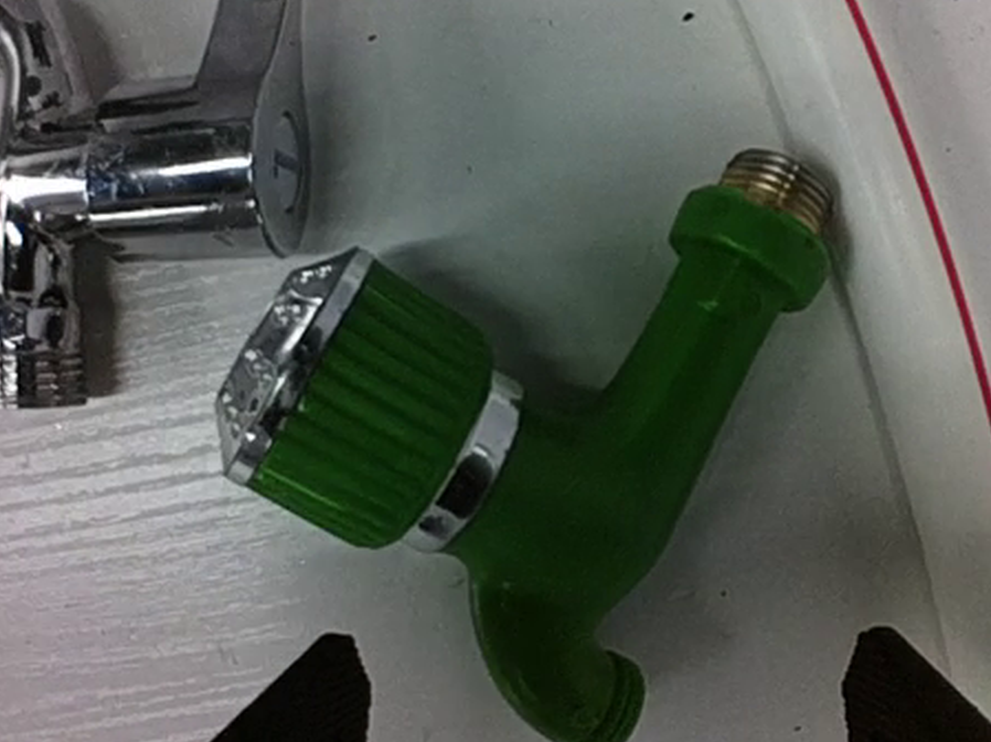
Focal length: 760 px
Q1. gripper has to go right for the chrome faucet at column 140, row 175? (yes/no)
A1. No.

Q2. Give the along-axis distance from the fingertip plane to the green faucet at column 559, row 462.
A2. Approximately 2.4 cm.

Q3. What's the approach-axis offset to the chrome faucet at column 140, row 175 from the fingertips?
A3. Approximately 3.3 cm.

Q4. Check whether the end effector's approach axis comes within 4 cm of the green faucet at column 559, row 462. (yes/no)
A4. Yes.

